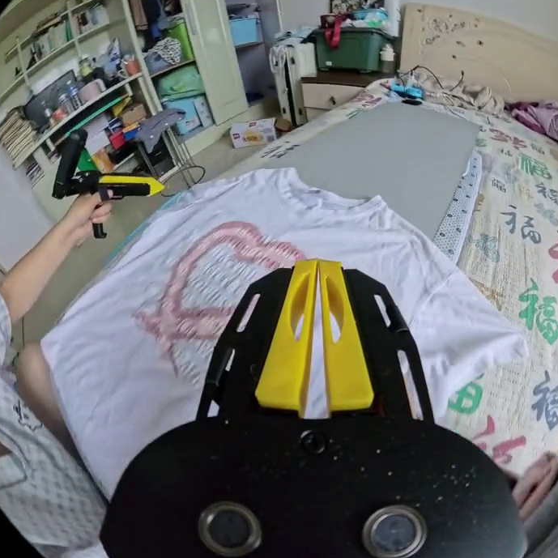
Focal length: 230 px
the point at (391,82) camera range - 48.3 inches
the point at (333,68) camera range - 65.1 inches
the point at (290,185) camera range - 25.4 inches
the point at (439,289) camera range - 15.0 inches
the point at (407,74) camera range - 45.5 inches
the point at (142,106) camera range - 74.5 inches
